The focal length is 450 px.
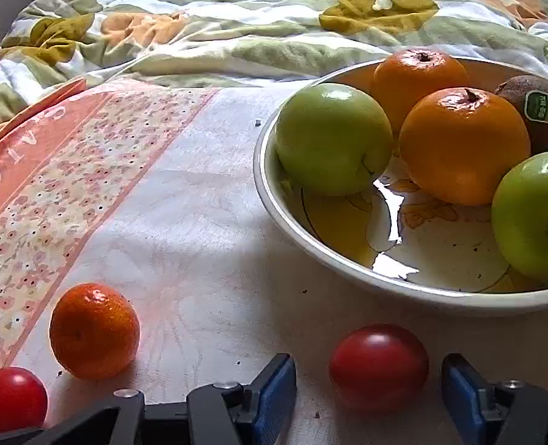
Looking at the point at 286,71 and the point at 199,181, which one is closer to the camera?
the point at 199,181

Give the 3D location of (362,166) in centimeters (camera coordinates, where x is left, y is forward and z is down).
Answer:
(-3.9, 19.7, -2.5)

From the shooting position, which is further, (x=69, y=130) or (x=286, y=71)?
(x=286, y=71)

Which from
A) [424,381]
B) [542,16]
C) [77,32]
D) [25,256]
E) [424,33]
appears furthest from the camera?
[77,32]

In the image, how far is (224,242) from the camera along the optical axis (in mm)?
222

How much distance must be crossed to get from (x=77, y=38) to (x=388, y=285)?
1.114m

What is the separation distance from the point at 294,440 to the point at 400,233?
0.335ft

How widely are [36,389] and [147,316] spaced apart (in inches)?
2.45

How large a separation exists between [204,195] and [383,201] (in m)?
0.099

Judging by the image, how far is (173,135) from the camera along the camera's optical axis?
31.1 cm

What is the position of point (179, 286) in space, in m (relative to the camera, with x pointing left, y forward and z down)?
(0.044, 0.208, 0.029)

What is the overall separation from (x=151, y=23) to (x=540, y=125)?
1020mm

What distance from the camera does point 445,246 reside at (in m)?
0.189

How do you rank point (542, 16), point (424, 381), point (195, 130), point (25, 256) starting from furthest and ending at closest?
point (542, 16)
point (195, 130)
point (25, 256)
point (424, 381)

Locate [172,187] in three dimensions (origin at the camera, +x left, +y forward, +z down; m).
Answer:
(0.060, 0.265, -0.021)

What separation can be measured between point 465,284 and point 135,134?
253 millimetres

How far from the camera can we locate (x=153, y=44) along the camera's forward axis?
94.5 cm

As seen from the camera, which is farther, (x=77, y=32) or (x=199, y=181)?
(x=77, y=32)

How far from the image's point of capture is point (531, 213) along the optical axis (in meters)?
0.144

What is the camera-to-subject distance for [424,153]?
18.8cm

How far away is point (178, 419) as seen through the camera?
89 mm

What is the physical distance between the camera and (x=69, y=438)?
0.244ft

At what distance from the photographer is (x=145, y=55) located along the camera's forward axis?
0.886 m
